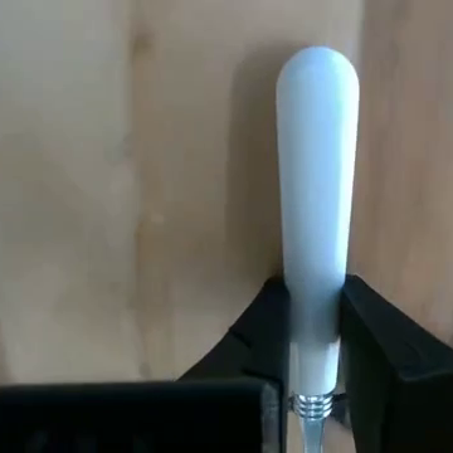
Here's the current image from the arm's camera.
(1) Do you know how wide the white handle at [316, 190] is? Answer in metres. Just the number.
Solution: 0.015
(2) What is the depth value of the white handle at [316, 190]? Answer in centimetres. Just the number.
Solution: 8.6
